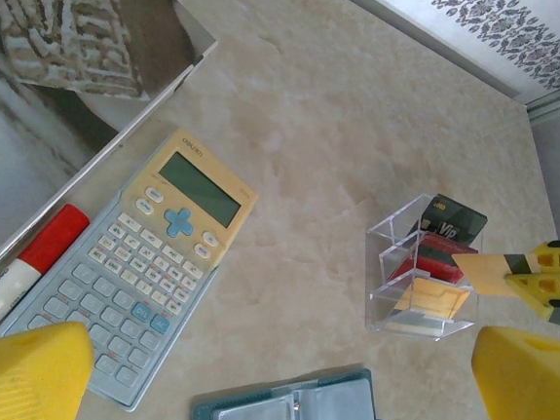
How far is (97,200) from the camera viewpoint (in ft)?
0.778

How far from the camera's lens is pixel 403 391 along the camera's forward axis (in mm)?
352

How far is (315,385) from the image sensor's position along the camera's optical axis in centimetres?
29.1

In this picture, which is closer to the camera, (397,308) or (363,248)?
(397,308)

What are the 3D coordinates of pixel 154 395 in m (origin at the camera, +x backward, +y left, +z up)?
(-0.230, 0.075, -0.111)

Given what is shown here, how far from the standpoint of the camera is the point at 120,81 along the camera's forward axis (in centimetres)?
22.3

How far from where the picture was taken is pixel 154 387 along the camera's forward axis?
0.757ft

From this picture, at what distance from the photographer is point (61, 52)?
0.678ft

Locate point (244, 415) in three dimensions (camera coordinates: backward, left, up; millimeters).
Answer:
(-250, 23, -134)

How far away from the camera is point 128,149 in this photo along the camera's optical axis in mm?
256

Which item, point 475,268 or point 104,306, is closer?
point 104,306

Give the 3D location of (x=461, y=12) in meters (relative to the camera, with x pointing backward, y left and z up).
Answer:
(-0.527, -0.254, 0.277)

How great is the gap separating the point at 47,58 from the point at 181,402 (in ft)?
0.700

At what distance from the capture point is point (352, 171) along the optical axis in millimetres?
384

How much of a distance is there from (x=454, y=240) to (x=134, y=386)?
11.98 inches

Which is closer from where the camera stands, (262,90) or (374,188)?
(262,90)

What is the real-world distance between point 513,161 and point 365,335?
0.466 meters

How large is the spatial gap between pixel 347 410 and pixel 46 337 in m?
0.268

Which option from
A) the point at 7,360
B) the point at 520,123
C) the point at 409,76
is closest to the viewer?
the point at 7,360

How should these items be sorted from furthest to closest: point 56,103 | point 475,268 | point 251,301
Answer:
point 475,268, point 251,301, point 56,103

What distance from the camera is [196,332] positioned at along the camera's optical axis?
0.832 ft

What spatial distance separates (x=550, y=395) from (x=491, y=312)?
465 mm

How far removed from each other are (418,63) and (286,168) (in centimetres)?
30.9
